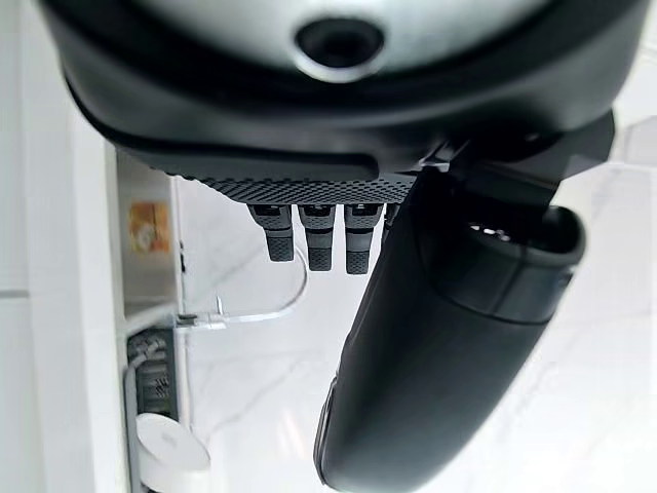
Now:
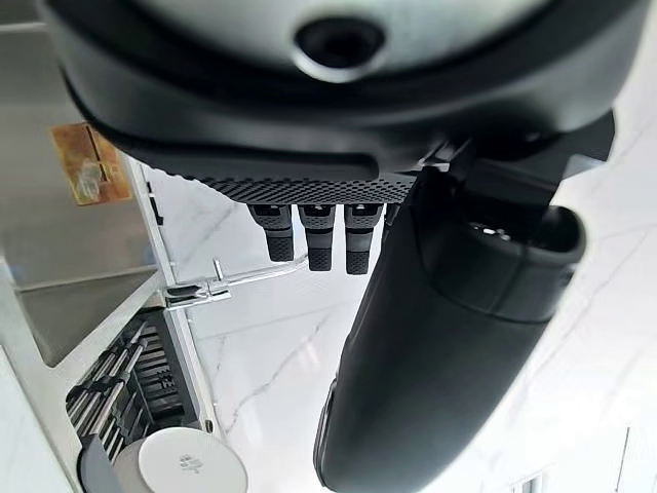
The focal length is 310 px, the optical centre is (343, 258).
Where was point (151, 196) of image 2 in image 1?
[181, 253]
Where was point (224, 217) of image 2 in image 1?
[231, 273]
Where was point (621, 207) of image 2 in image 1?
hidden
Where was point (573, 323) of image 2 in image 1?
[524, 400]
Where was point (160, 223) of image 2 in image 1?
[183, 271]
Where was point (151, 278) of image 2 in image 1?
[173, 301]
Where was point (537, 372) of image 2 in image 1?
[493, 447]
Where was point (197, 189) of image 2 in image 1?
[215, 250]
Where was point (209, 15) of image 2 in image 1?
on the gripper
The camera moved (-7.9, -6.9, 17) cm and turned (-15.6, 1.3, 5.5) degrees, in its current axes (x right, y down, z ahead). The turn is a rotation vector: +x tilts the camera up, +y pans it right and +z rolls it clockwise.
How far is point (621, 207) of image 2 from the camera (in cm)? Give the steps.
Same point in image 1: hidden, so can't triangulate
Depth ~ 80.3 cm
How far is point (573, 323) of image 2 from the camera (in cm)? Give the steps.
Same point in image 1: (524, 400)
Lens distortion: small
With the camera's turn undone = (524, 400) rotated by (15.6, -1.3, -5.5) degrees = (510, 291)
Disparity in x = 510 - 573 = -63 px
Pixels from centre = 510 - 343 = 167 px
Depth = (focal length * move right - pixels from centre * move ahead) / disparity = (310 * (-7.9) - 167 * 17) / (-63) = (-2449 - 2839) / (-63) = -5288 / (-63) = 83.9 cm
